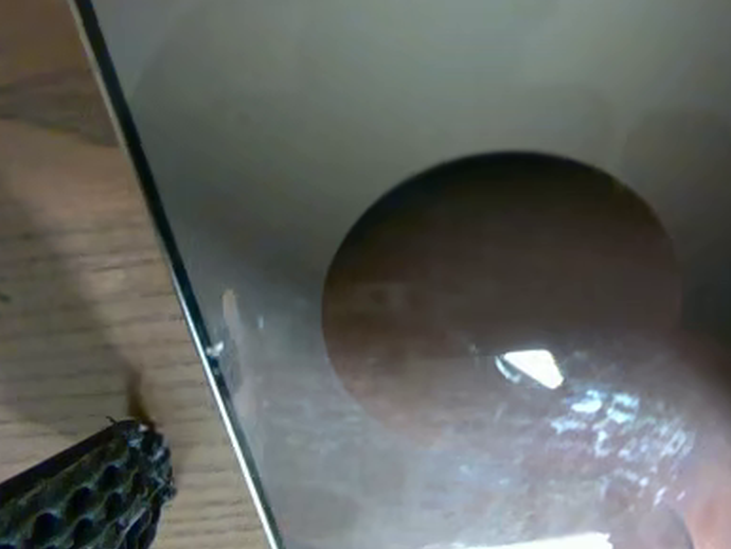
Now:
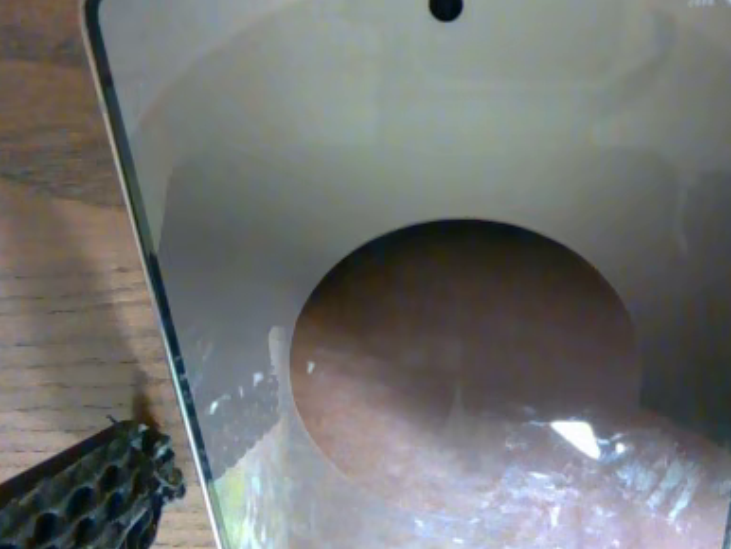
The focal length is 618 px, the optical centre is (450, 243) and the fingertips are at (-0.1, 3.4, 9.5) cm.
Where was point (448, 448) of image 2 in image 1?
[490, 390]
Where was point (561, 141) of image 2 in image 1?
[599, 60]
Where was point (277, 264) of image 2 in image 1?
[302, 219]
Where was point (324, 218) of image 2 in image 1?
[344, 165]
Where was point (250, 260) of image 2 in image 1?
[273, 217]
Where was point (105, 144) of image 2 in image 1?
[101, 103]
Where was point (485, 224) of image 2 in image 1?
[517, 156]
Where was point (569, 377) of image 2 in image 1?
[611, 308]
